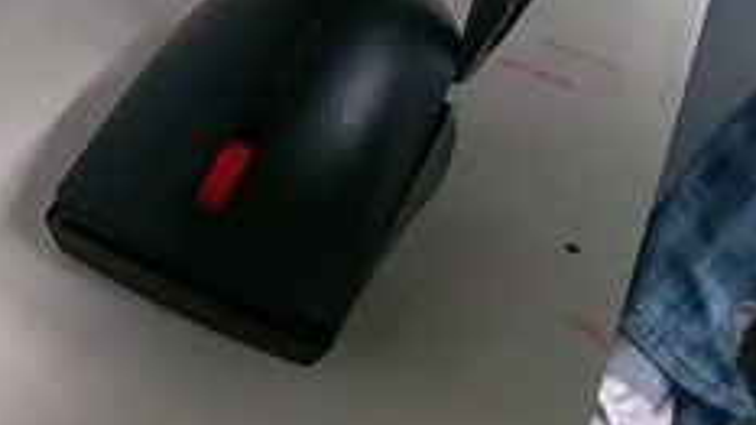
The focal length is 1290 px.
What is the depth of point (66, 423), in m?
0.207
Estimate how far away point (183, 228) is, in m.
0.228
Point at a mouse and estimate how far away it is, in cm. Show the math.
Pixel: (280, 137)
Endpoints: (153, 57), (404, 224)
Size in the image = sqrt((404 - 153)^2 + (224 - 57)^2) = 301 px
Actual size ≈ 6.1 cm
Distance from the camera = focal length * actual size / size in the image = 1290 * 6.1 / 301 = 26.1 cm
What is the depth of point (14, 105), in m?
0.271
